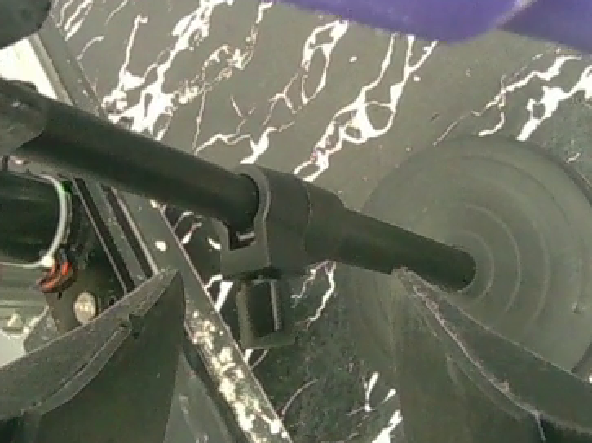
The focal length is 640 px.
Depth-wise, the spot at (x=307, y=295) exceeds the pole at (x=176, y=175) by 19.3 cm.
The spot at (x=333, y=196) sits 16.7 cm from the camera.
Of the spot at (x=330, y=52) and the spot at (x=532, y=153), the shallower in depth is the spot at (x=532, y=153).
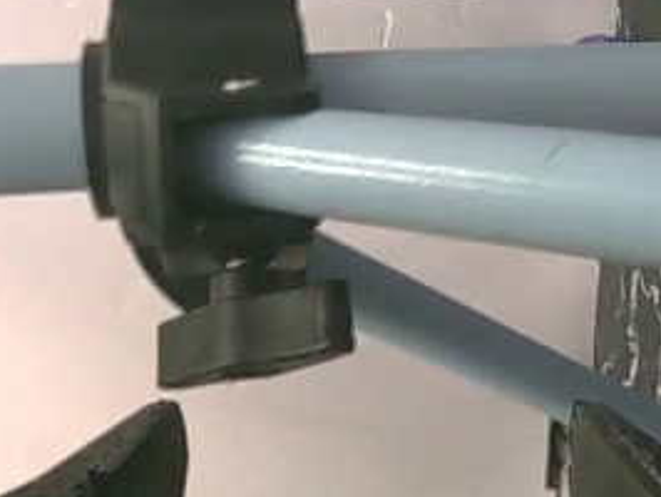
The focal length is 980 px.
Depth-wise, the spot at (x=205, y=453) exceeds the spot at (x=458, y=329) by 56.6 cm.
The spot at (x=455, y=480) sits 78.5 cm from the camera.
Of the spot at (x=612, y=299) and the spot at (x=513, y=433), the shallower in depth is the spot at (x=612, y=299).
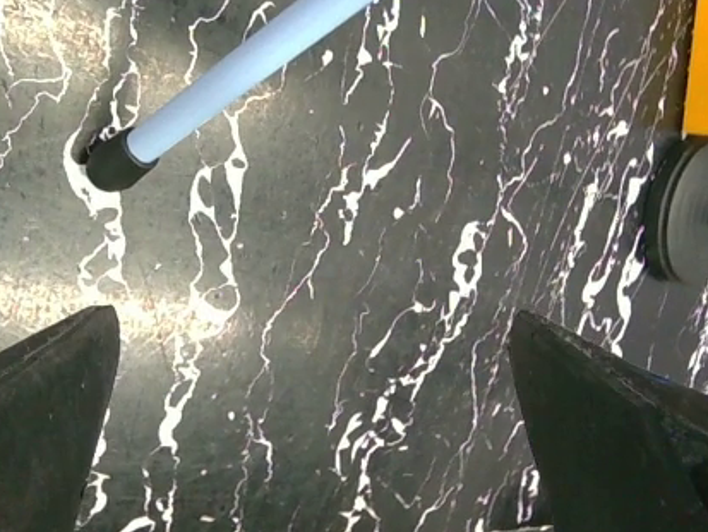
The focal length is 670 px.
Depth-wise, the table at (x=314, y=342) exceeds the spot at (x=585, y=508) by 23.4 cm.
The spot at (x=436, y=294) sits 38.7 cm from the camera.
Of the spot at (x=95, y=287) and the spot at (x=431, y=452), the shallower in depth is the spot at (x=95, y=287).
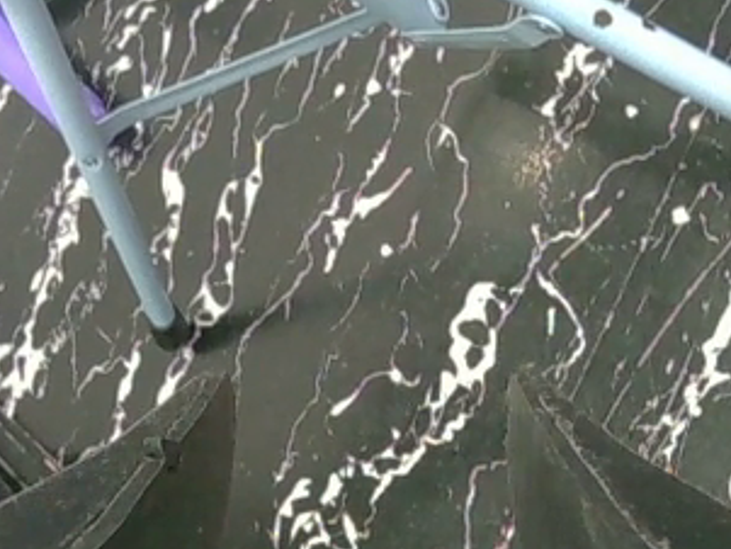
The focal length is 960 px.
Depth-wise, the spot at (x=387, y=248) exceeds the spot at (x=688, y=8) by 6.8 cm.
The spot at (x=382, y=380) sits 42.7 cm from the camera.
Of the spot at (x=486, y=142) and the spot at (x=307, y=144), the shallower in depth is the spot at (x=486, y=142).
